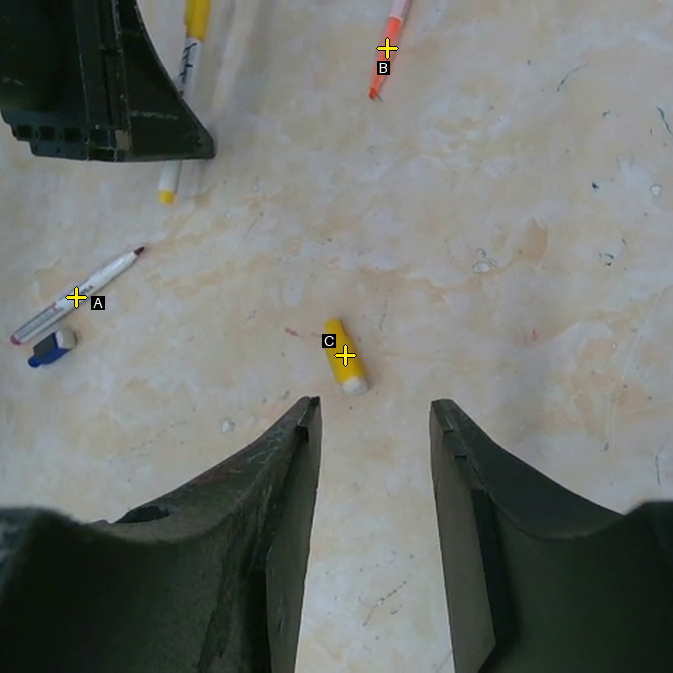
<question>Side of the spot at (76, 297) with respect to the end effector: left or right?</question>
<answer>left</answer>
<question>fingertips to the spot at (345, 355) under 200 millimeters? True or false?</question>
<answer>true</answer>
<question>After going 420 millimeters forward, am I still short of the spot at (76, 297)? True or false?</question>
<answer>false</answer>
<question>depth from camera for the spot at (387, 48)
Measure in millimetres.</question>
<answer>305</answer>
